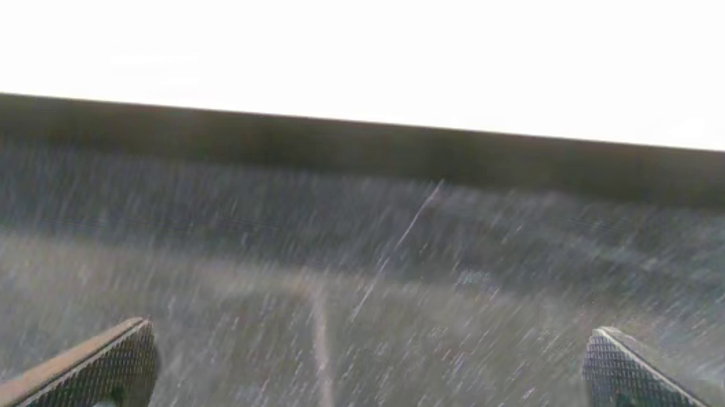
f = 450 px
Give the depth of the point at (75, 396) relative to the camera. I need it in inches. I'd say 2.9 in.
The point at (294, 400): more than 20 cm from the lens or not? yes
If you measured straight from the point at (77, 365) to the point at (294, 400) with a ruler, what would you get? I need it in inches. I'd say 7.5 in.
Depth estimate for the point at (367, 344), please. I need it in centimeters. Approximately 26.1 cm.
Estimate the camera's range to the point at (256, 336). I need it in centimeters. It's 26.1 cm away.
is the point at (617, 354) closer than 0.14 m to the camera yes
